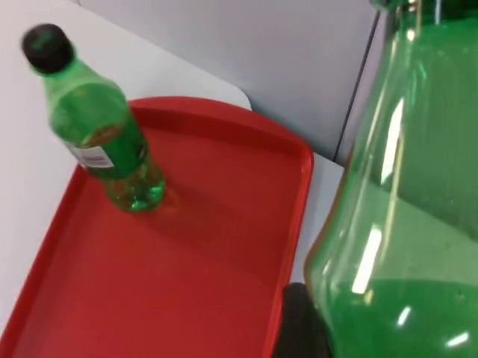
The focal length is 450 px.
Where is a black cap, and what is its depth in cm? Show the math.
Location: (47, 48)
Edges: (33, 28), (61, 69)
Size in the image = √((61 - 33)² + (69 - 28)²) = 50 px
True size ≈ 3.3 cm
Depth = focal length · true size / size in the image = 450 · 3.3 / 50 = 29.7 cm
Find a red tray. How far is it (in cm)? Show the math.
Location: (183, 279)
Edges: (54, 218), (290, 268)
Size in the image = √((290 - 54)² + (268 - 218)²) = 241 px
True size ≈ 26.1 cm
Depth = focal length · true size / size in the image = 450 · 26.1 / 241 = 48.7 cm
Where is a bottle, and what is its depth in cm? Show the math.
Location: (92, 119)
Edges: (63, 142), (122, 93)
Size in the image = √((122 - 63)² + (142 - 93)²) = 77 px
True size ≈ 6.0 cm
Depth = focal length · true size / size in the image = 450 · 6.0 / 77 = 35.1 cm
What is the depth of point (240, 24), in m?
0.44
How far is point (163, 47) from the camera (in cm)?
58.8
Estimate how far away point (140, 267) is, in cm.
47.8
